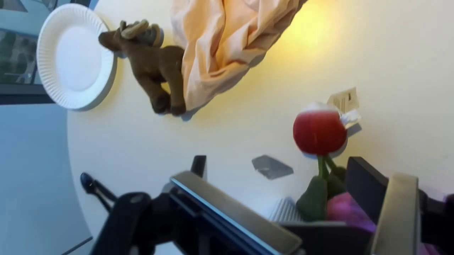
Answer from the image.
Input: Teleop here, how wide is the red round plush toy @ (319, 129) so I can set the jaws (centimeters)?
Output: It's about 7.8 cm across.
